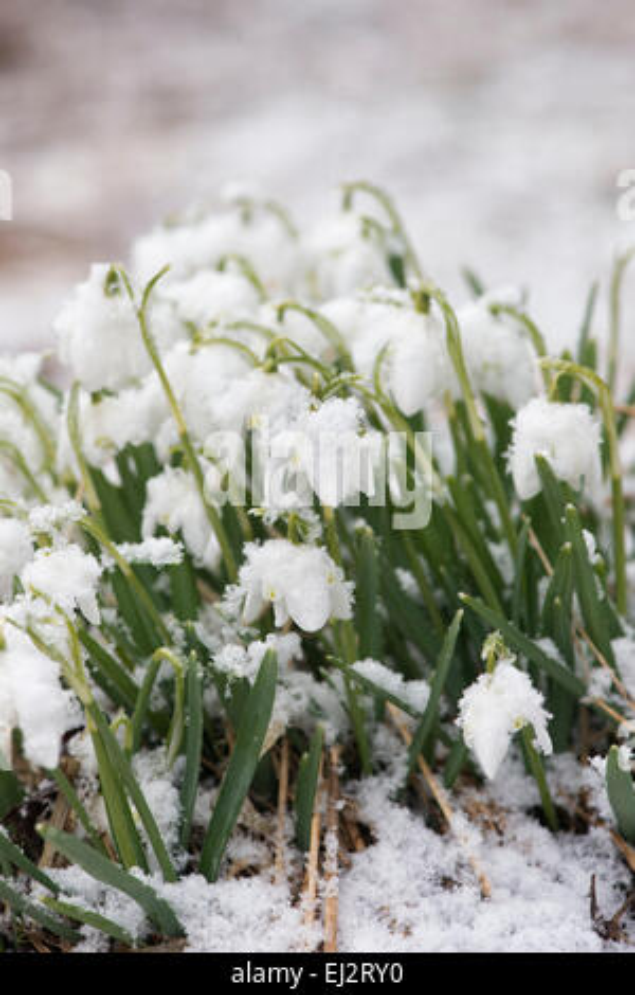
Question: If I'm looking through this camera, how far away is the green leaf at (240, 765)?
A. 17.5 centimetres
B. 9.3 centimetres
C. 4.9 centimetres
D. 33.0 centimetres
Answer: D.

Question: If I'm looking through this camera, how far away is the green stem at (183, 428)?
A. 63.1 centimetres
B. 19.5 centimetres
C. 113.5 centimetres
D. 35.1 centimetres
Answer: D.

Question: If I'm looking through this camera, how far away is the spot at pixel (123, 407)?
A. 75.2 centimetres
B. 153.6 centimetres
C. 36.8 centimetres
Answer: C.

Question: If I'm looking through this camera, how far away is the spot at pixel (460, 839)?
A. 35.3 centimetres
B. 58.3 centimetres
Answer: A.

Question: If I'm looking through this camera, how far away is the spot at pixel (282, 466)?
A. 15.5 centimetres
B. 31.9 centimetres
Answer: B.

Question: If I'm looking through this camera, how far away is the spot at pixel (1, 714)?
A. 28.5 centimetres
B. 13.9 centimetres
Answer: A.

